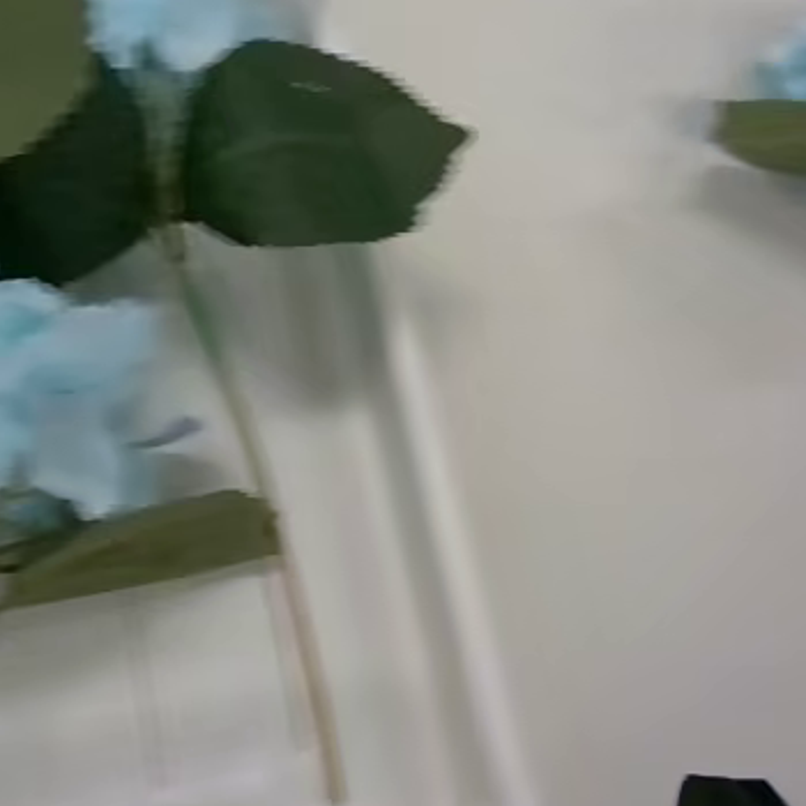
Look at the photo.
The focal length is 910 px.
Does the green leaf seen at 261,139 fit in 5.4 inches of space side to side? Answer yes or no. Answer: Yes.
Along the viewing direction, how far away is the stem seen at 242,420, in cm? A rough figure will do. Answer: Around 35 centimetres.
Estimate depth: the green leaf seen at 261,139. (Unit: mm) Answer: Around 309 millimetres.
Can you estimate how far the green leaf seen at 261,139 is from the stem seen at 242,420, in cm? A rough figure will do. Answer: Around 11 centimetres.
